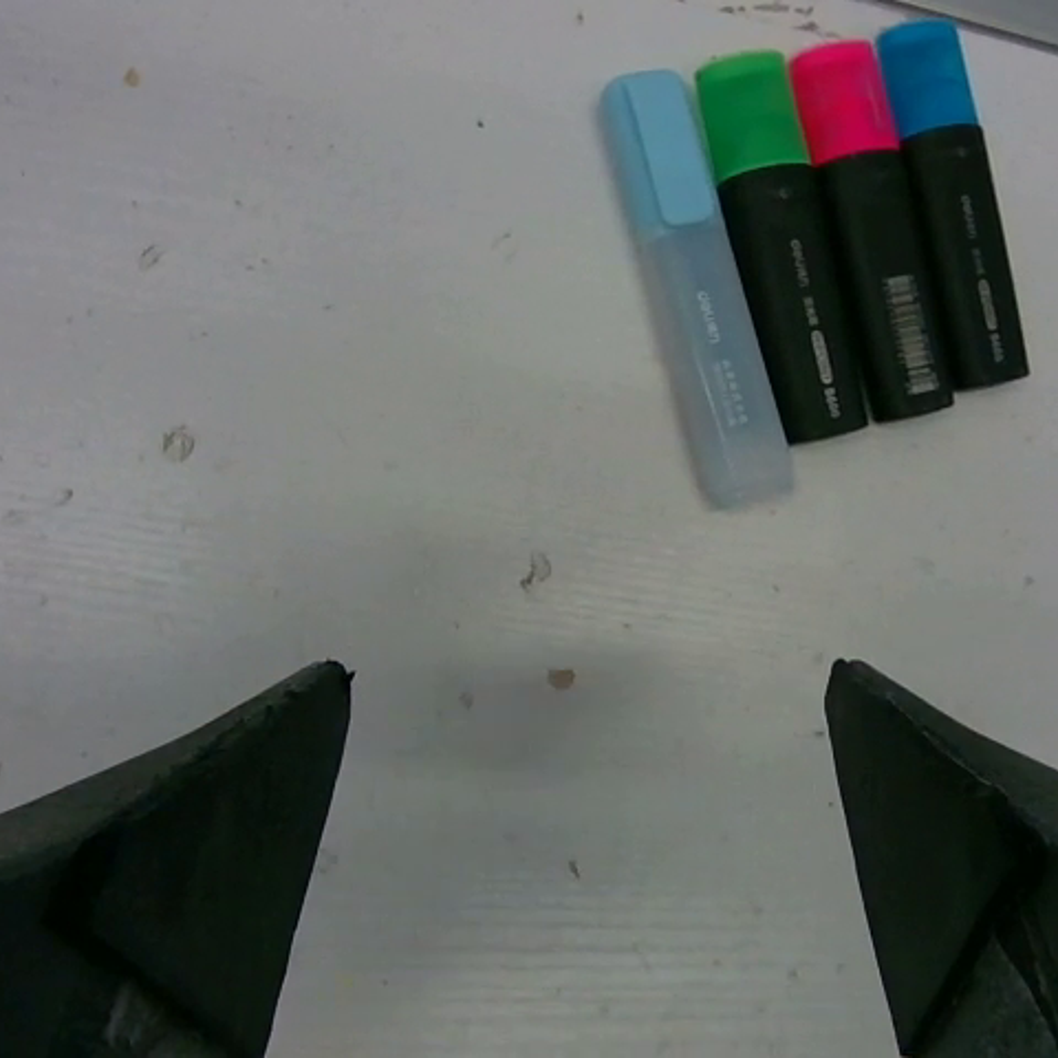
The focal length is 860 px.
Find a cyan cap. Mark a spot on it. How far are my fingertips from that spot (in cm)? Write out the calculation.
Where the fingertips would meet: at (601, 678), depth ≈ 14.8 cm
Cyan cap: at (922, 54), depth ≈ 24.0 cm
Ahead = object depth - fingertip depth = 24.0 - 14.8 = 9.2 cm
Right of the fingertips ≈ 8.5 cm
Down from the fingertips ≈ -16.0 cm
Total distance = √(ahead² + right² + down²) = √(9.2² + 8.5² + (-16.0)²) = 20.3 cm
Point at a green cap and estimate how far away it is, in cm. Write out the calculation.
Location: (746, 89)
Opposite edges: (736, 55), (761, 166)
Size in the image = √((761 - 736)² + (166 - 55)²) = 114 px
Real size ≈ 3.1 cm
Distance = focal length × real size / size in the image = 860 × 3.1 / 114 = 23.4 cm
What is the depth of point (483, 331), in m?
0.220
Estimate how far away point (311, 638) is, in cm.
20.5
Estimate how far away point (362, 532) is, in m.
0.210
